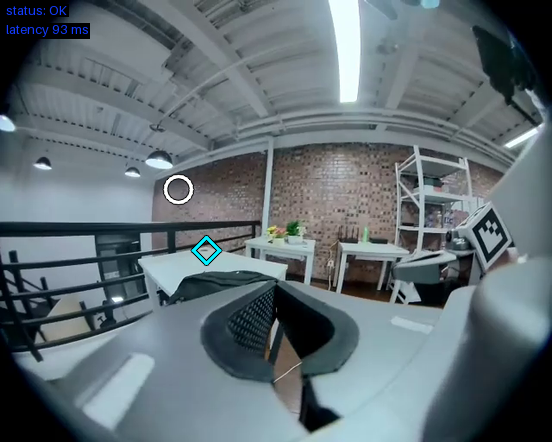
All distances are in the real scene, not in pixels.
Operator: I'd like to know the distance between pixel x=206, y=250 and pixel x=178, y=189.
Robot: 3.67 m
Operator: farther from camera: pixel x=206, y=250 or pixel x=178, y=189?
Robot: pixel x=178, y=189
